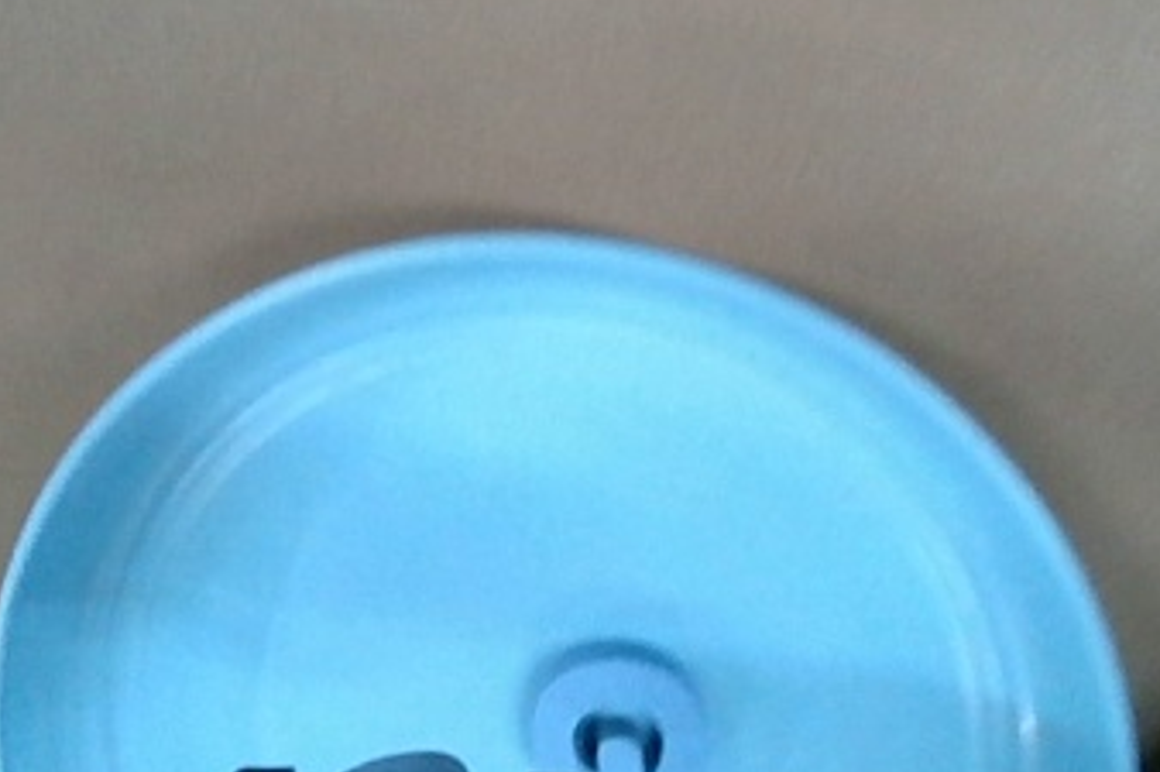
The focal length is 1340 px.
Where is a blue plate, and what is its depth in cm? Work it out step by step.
Location: (447, 475)
Edges: (18, 545), (1124, 686)
Size in pixels = √((1124 − 18)² + (686 − 545)²) = 1115 px
Physical size ≈ 17.1 cm
Distance = focal length × physical size / size in pixels = 1340 × 17.1 / 1115 = 20.6 cm
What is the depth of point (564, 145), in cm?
21.1
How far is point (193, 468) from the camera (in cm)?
21.9
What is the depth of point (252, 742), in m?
0.234
